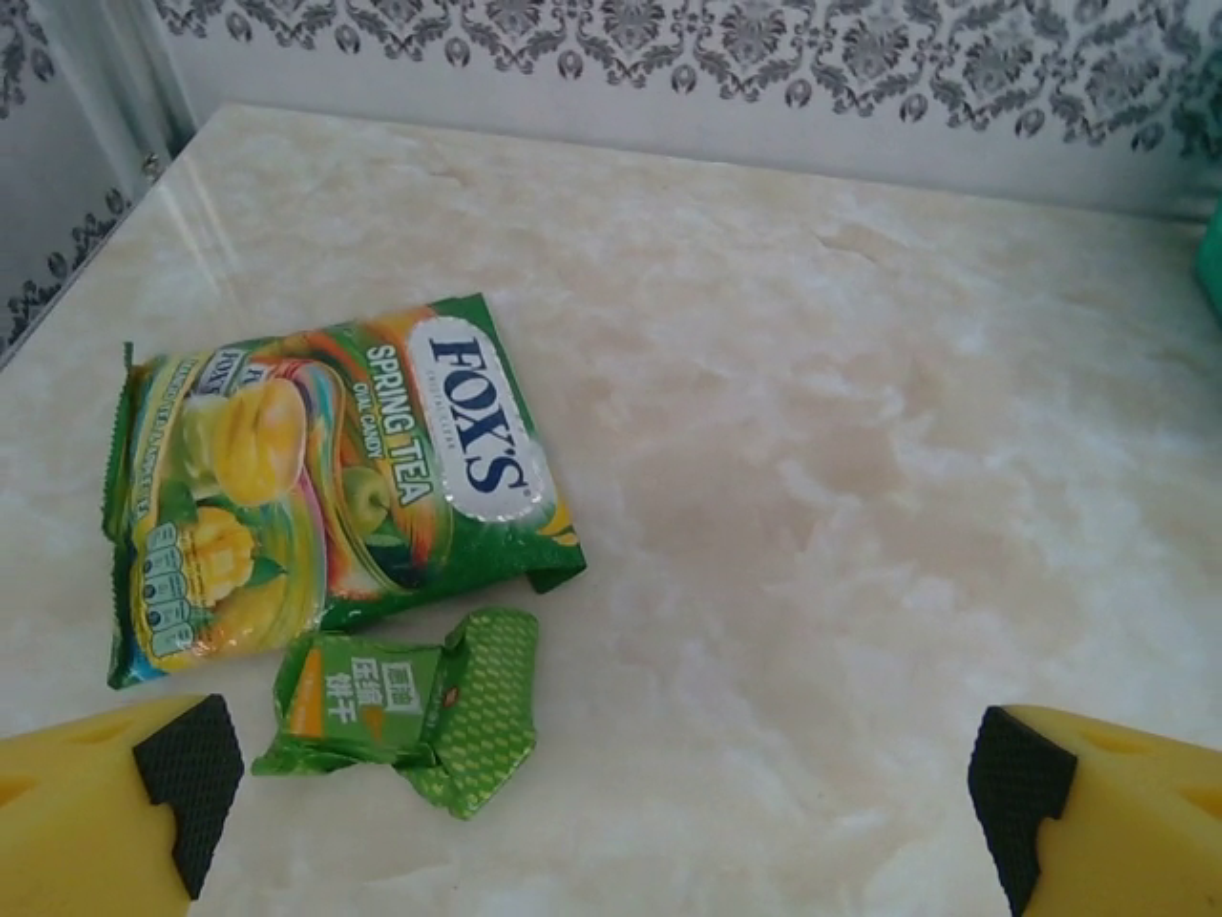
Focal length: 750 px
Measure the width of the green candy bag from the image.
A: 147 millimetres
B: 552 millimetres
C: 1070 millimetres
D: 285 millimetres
A

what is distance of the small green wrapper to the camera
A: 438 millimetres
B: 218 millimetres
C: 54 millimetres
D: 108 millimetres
B

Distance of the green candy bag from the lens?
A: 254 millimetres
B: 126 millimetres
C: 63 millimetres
A

